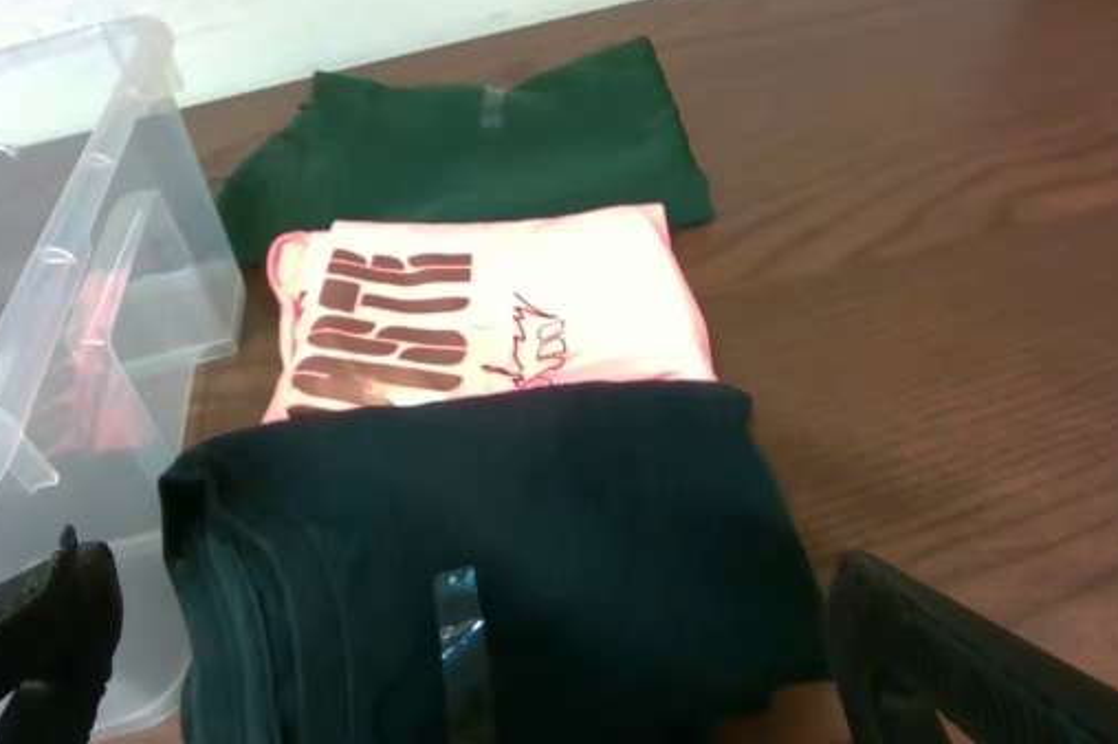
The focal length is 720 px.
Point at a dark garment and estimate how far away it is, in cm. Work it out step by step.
Pixel: (562, 146)
Opposite edges: (229, 180), (684, 130)
Size in the image = sqrt((684 - 229)^2 + (180 - 130)^2) = 458 px
Physical size ≈ 26.9 cm
Depth = focal length * physical size / size in the image = 720 * 26.9 / 458 = 42.3 cm
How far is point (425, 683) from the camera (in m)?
0.187
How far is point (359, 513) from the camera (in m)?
0.220
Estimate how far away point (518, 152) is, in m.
0.404
